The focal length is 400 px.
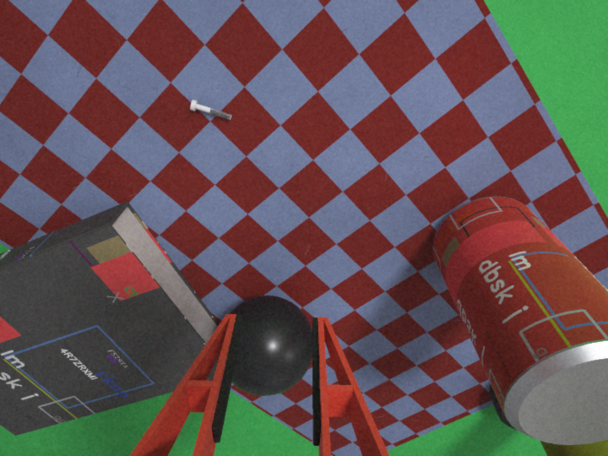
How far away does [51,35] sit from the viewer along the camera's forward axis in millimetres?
200

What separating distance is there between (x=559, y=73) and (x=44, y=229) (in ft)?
1.06

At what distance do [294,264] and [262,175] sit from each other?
0.07m

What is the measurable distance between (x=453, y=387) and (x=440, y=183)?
202 mm

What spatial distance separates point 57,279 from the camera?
9.84 inches

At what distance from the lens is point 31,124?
0.23m

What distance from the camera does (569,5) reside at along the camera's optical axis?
0.19m

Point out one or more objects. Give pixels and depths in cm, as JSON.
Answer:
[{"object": "bolt", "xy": [208, 110], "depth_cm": 21.5}, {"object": "ball", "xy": [271, 345], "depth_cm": 24.0}, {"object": "can", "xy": [529, 318], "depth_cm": 16.6}, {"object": "book", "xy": [94, 322], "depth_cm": 26.9}]

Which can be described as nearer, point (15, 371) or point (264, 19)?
point (264, 19)

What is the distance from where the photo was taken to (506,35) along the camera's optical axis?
0.20 meters

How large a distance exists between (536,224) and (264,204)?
15.7 centimetres

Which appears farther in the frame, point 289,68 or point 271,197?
point 271,197

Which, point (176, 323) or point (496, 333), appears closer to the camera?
point (496, 333)

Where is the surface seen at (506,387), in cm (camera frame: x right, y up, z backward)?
(8.4, -6.6, -16.4)

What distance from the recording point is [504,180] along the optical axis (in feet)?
0.79

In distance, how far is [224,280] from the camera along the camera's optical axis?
11.20 inches

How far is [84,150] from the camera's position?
23.3 centimetres

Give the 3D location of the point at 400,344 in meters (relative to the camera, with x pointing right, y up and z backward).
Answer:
(0.078, -0.094, -0.318)
